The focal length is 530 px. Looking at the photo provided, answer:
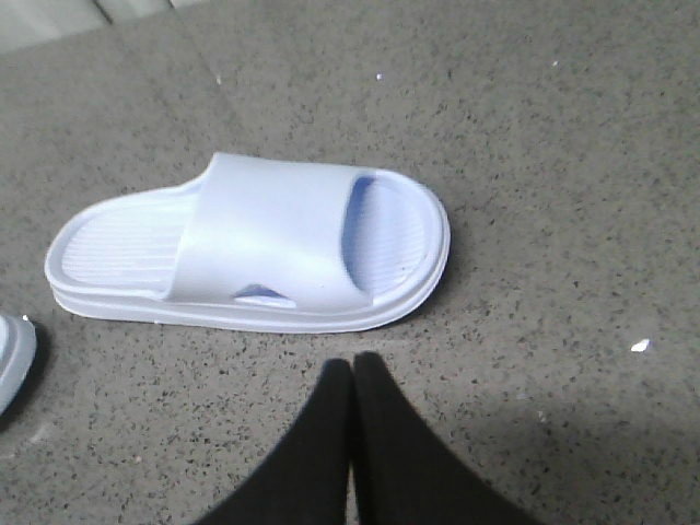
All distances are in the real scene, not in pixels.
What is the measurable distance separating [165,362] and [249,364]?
0.05m

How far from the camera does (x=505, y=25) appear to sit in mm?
372

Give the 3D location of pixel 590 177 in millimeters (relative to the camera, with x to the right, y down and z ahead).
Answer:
(123, -38, 282)

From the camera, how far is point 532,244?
27.0cm

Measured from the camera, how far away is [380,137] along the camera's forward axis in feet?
1.13

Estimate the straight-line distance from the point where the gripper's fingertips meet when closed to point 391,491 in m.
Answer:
0.05

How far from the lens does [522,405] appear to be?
0.23m

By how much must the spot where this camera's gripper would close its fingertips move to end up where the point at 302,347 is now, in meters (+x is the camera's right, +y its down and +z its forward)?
(-0.027, 0.017, 0.157)

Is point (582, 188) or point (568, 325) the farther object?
point (582, 188)

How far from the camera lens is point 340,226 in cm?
25.6

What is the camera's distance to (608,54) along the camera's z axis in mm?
329

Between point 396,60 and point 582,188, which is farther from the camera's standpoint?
point 396,60

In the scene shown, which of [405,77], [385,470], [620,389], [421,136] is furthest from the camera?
[405,77]

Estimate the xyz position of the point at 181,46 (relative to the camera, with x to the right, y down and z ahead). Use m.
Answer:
(-0.155, -0.183, 0.484)

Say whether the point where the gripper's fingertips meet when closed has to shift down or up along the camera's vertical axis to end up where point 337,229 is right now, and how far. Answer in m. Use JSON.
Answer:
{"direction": "up", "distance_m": 0.042}

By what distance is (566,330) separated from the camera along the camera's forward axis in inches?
9.45

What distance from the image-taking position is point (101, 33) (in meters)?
0.55

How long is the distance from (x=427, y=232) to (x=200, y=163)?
7.75 inches

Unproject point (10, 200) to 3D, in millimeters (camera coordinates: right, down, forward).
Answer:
(-266, -39, 418)

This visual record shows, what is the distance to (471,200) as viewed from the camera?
29.6cm

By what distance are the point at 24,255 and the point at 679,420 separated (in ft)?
1.30

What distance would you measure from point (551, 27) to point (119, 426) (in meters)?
0.35

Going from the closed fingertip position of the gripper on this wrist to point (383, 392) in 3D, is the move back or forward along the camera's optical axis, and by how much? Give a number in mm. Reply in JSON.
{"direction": "back", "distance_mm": 22}

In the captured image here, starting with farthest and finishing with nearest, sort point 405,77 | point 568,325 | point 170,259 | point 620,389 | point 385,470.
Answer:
point 405,77 → point 170,259 → point 568,325 → point 620,389 → point 385,470

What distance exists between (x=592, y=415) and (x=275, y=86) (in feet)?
1.02

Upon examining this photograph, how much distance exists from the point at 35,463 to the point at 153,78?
31.8 centimetres

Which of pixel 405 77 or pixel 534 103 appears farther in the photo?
pixel 405 77
